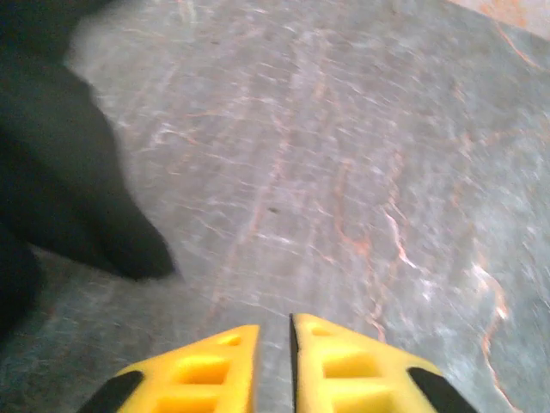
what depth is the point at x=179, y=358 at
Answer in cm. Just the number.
7.1

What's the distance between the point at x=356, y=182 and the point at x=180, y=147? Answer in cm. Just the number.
13.0

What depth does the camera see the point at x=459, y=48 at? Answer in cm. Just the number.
34.3

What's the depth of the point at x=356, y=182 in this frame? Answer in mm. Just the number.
244

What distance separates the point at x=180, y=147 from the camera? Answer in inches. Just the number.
9.7

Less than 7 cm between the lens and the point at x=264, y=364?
No

